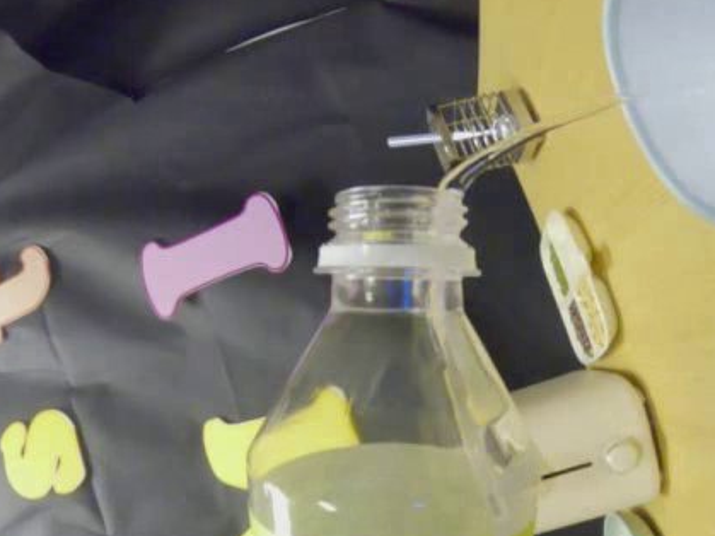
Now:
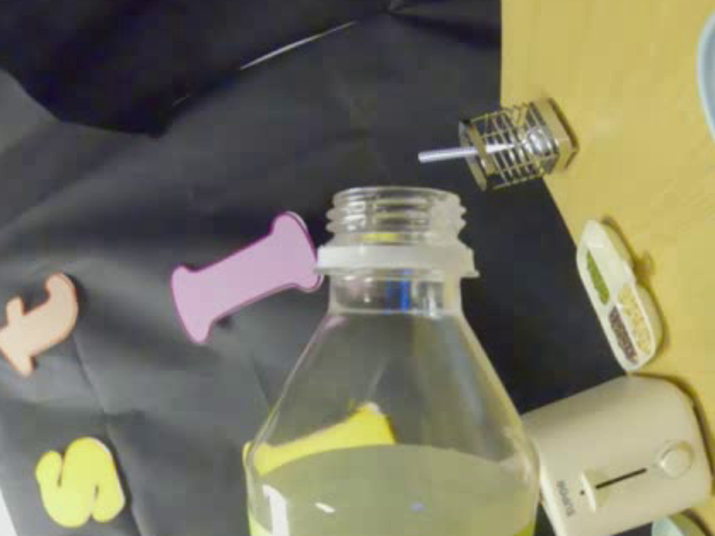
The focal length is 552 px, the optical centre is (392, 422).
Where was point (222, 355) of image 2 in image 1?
[187, 332]
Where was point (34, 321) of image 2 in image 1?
[7, 292]
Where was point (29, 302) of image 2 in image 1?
[3, 273]
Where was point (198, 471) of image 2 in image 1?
[160, 447]
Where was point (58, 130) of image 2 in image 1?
[38, 98]
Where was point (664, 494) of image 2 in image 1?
[610, 489]
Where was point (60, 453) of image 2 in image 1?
[25, 424]
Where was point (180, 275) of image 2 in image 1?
[150, 251]
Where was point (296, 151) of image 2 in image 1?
[274, 132]
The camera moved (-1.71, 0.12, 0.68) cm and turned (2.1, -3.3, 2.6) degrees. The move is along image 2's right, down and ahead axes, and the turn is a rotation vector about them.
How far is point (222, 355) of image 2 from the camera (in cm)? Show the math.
In image 1: (187, 332)
Lens distortion: too large to triangulate
Estimated depth ≈ 92.9 cm
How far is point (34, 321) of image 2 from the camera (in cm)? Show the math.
In image 1: (7, 292)
Lens distortion: too large to triangulate
Estimated depth ≈ 97.0 cm
